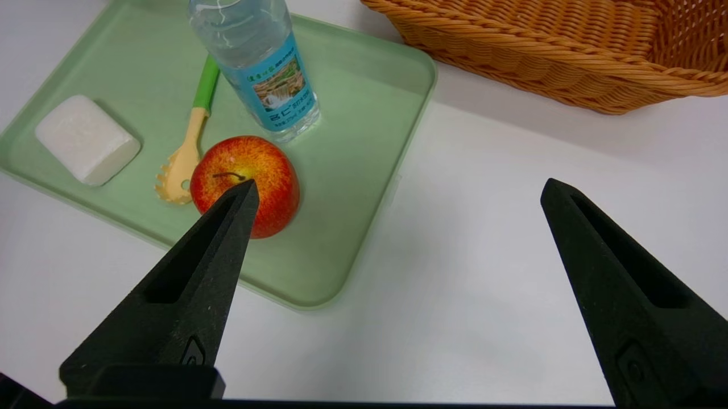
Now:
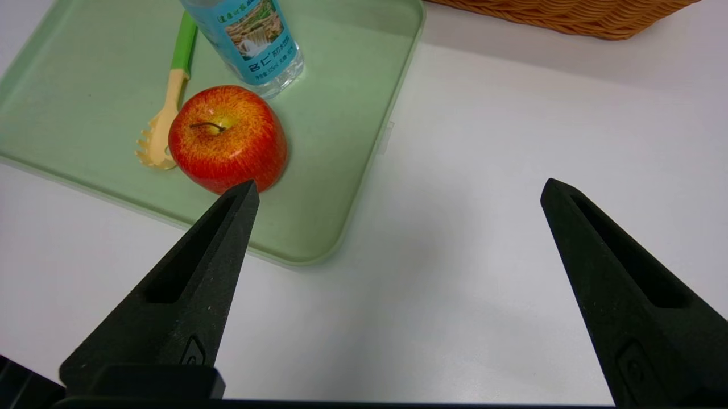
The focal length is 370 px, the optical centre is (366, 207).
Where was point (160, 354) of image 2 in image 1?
on the gripper
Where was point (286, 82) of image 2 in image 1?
[302, 128]
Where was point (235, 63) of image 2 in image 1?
[257, 113]
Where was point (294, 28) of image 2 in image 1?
[314, 80]
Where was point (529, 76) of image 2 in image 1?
[530, 142]
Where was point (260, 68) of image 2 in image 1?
[280, 118]
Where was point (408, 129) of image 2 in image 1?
[414, 184]
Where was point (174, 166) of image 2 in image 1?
[190, 203]
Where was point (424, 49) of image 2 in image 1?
[435, 107]
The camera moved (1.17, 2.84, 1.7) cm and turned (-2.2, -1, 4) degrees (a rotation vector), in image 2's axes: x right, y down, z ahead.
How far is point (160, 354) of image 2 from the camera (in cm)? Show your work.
In image 1: it moves with the camera, so can't triangulate
Depth by eye: about 6.3 cm
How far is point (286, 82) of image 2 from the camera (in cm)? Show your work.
In image 1: (302, 128)
Lens distortion: small
Without the rotation = (302, 128) rotated by (2.2, 1, -4) degrees = (302, 118)
Disparity in y = 118 - 82 = 36 px
Pixels from centre = 118 - 207 = -89 px
Depth = (focal length * move down - pixels from centre * move ahead) / disparity = (370 * 2.84 - (-89) * 1.7) / 36 = (1050.8 - (-151.3)) / 36 = 1202.1 / 36 = 33.4 cm
